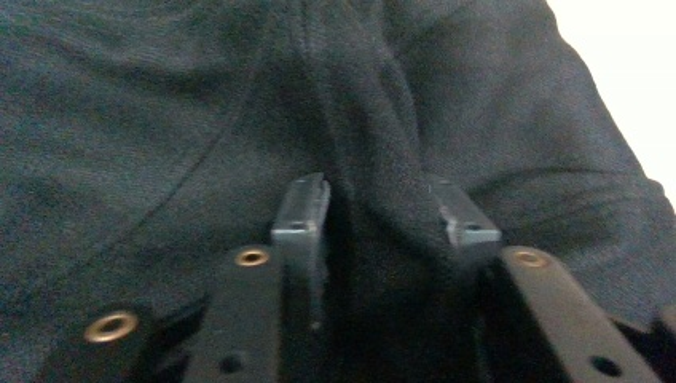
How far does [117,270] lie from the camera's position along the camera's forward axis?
111 mm

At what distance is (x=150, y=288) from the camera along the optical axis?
0.354 feet

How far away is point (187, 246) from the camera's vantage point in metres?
0.12

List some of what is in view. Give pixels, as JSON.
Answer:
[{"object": "fabric", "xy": [198, 120]}]

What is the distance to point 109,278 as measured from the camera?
0.11m

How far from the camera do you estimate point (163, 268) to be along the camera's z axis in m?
0.11

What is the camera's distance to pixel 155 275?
0.363 feet
